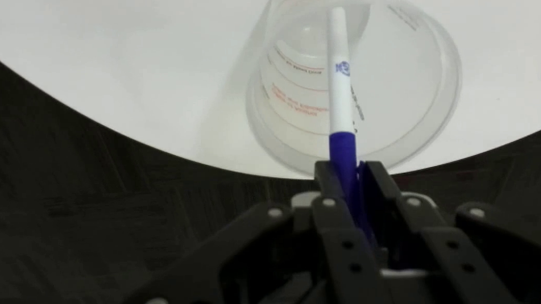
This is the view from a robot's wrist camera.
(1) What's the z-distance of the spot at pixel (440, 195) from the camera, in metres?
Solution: 1.39
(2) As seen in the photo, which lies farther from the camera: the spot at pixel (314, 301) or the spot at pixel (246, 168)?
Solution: spot at pixel (246, 168)
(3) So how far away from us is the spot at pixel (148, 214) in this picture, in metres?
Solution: 1.42
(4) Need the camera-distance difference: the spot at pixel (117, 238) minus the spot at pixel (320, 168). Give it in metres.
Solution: 1.34
